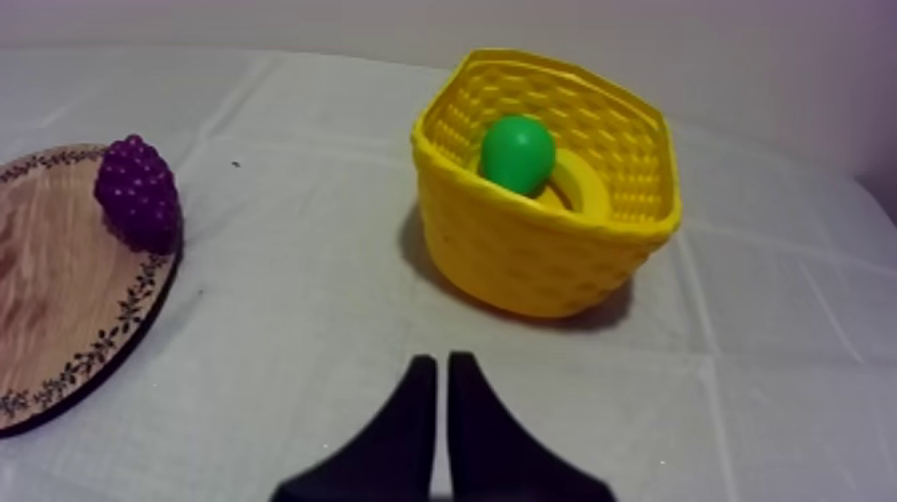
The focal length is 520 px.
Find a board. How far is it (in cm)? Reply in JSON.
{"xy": [55, 281], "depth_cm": 29.2}
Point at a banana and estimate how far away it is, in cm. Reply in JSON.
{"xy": [589, 187], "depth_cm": 42.7}
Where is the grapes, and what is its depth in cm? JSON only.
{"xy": [138, 194], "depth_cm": 30.1}
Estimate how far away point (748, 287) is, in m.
0.418
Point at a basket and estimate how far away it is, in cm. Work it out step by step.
Location: (534, 254)
Opposite edges: (414, 125), (658, 248)
Size in the image = sqrt((658 - 414)^2 + (248 - 125)^2) = 273 px
Real size ≈ 16.3 cm
Depth = focal length * real size / size in the image = 520 * 16.3 / 273 = 31.0 cm
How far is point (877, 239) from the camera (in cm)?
54.3
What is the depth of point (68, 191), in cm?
35.4
